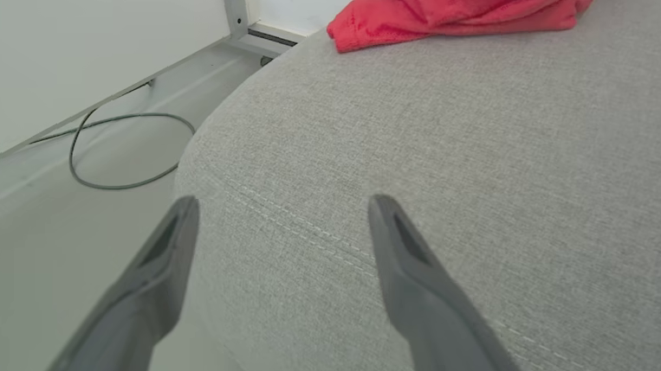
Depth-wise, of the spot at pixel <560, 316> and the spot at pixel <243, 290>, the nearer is the spot at pixel <560, 316>.
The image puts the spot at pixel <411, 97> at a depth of 29.0 centimetres.
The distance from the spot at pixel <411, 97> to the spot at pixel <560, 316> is 15.8 centimetres.
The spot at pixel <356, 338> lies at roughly 23.9 centimetres from the camera.
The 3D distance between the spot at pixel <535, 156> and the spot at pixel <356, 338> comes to 14.1 centimetres.
